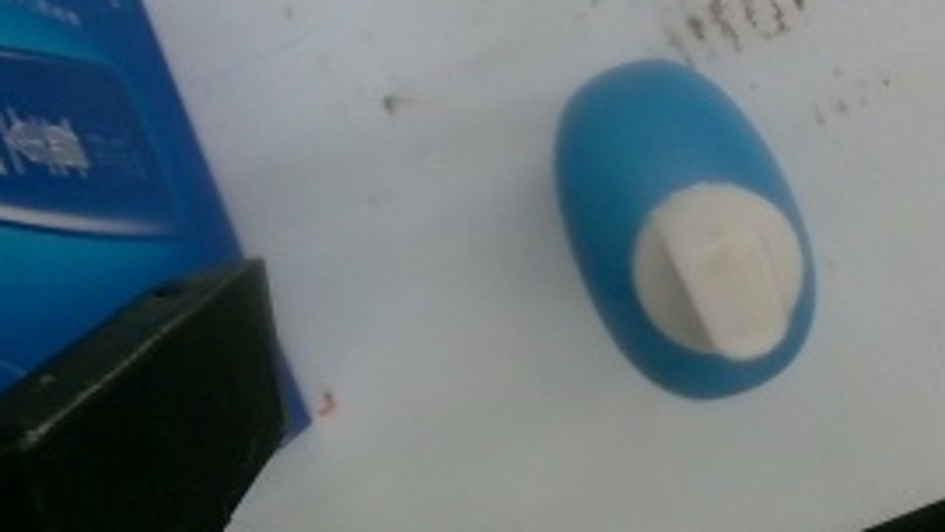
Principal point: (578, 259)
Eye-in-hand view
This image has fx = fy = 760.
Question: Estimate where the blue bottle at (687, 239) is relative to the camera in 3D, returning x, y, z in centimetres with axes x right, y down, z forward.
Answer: (2.0, -0.4, 14.2)

